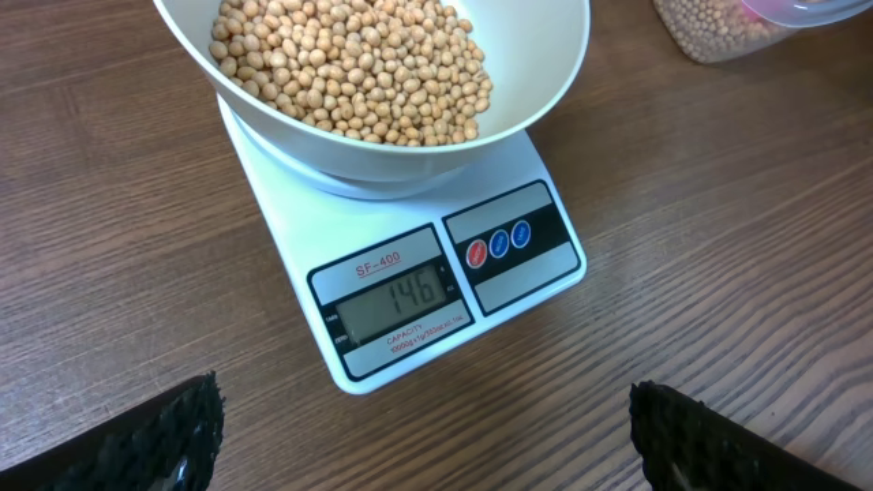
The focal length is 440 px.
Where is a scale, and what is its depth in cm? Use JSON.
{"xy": [423, 259], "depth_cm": 22.3}
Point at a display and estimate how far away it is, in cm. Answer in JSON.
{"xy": [411, 293], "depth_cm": 21.9}
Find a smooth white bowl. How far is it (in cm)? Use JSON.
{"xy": [528, 34], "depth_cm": 21.3}
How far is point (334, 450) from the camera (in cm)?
20.6
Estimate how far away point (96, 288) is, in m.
0.201
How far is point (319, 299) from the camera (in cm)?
20.4
